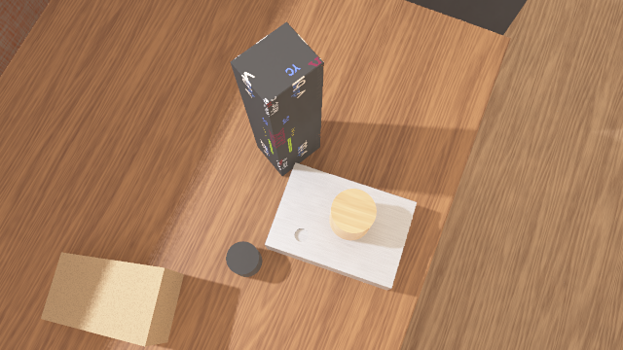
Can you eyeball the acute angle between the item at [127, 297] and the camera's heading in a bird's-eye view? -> About 80 degrees.
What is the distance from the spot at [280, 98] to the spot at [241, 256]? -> About 21.4 cm.
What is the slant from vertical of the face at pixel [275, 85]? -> About 90 degrees.
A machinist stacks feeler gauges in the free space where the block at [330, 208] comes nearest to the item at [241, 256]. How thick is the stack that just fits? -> About 1.0 cm.
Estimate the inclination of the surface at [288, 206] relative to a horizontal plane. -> About 0 degrees.
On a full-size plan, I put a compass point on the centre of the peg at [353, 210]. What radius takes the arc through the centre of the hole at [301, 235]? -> About 5.9 cm.
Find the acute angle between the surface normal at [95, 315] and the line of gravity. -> About 28 degrees.
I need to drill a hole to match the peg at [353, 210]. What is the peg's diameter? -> About 4.8 cm.
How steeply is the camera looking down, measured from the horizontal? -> About 74 degrees.
